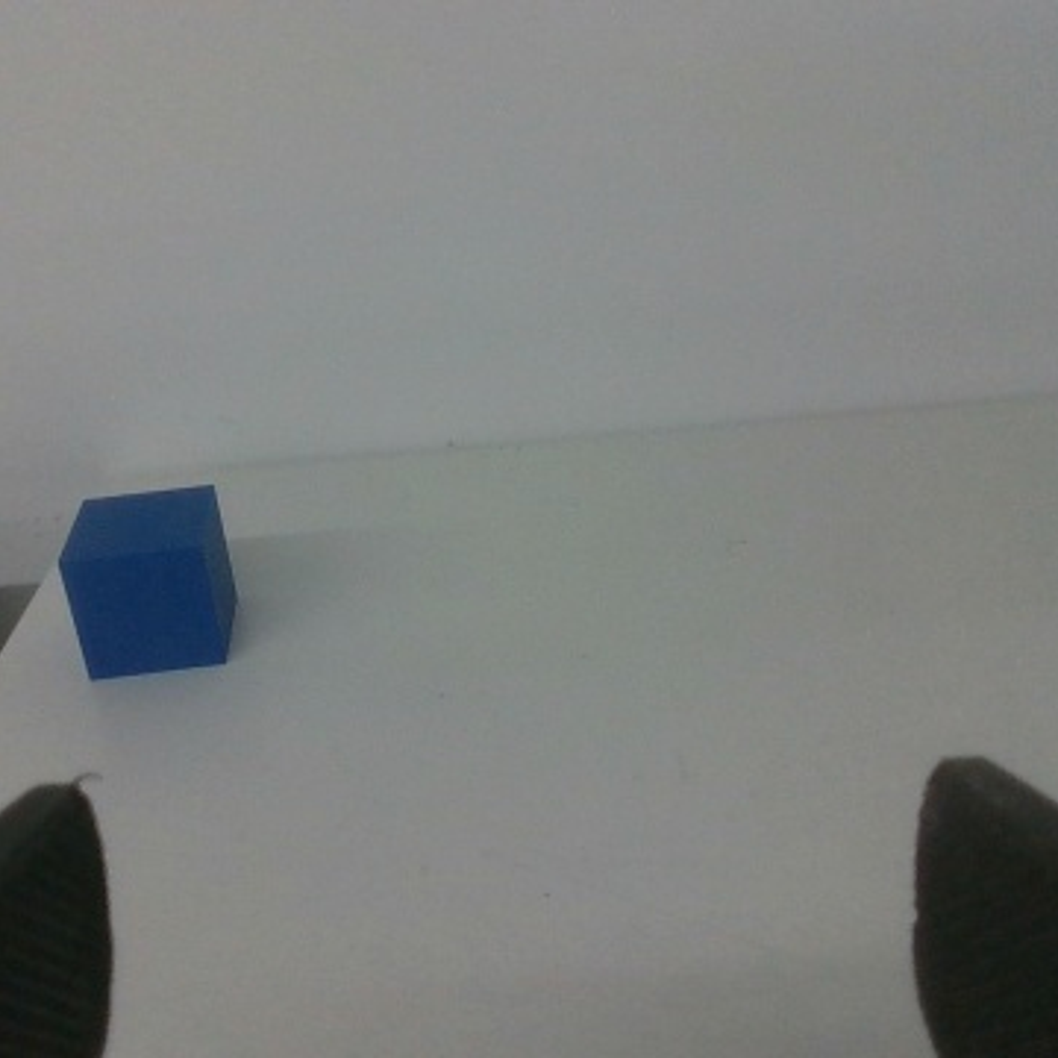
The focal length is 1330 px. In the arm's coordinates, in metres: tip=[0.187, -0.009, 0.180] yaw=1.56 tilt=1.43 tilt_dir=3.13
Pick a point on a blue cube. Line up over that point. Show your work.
Blue cube: at (145, 562)
Spot straight below the gripper: below the picture
Gap right in the picture: about -0.121 m
Gap up in the picture: about 0.311 m
Picture right, in the arm's axes = (cos(yaw), sin(yaw)) = (cos(1.56), sin(1.56)) = (0.011, 1.000)
Picture up, in the arm's axes = (-sin(yaw), cos(yaw)) = (-1.000, 0.011)
Move = gap right * picture right + gap up * picture up = -0.121 * (0.011, 1.000) + 0.311 * (-1.000, 0.011) = (-0.312, -0.118) m
Goal = tip + move = (0.187, -0.009) + (-0.312, -0.118) = (-0.125, -0.127) m
Length of the move = sqrt((-0.312)^2 + (-0.118)^2) = 0.334 m
Already lined up (within 0.02 m)? 0.334 >= 0.02, so no
